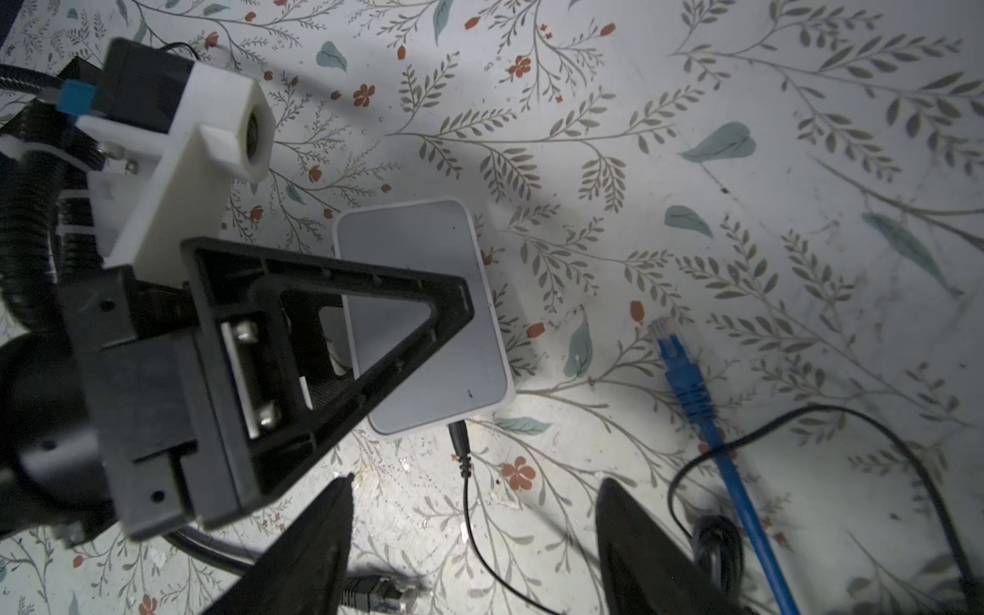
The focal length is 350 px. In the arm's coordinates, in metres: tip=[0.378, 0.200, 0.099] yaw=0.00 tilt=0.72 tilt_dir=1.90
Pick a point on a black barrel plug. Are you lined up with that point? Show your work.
Black barrel plug: at (459, 442)
Going straight down, the gripper lands at: (517, 439)
Error right in the picture: about -0.028 m
Error up in the picture: about 0.000 m
Picture right, in the arm's axes = (cos(yaw), sin(yaw)) = (cos(0.00), sin(0.00)) = (1.000, 0.000)
Picture up, in the arm's axes = (-sin(yaw), cos(yaw)) = (0.000, 1.000)
Move = error right * picture right + error up * picture up = -0.028 * (1.000, 0.000) + 0.000 * (0.000, 1.000) = (-0.028, 0.000) m
Goal = tip + move = (0.378, 0.200) + (-0.028, 0.000) = (0.350, 0.200) m
Distance to move = sqrt((-0.028)^2 + 0.000^2) = 0.028 m
Lined up (within 0.02 m)? 0.028 >= 0.02, so no
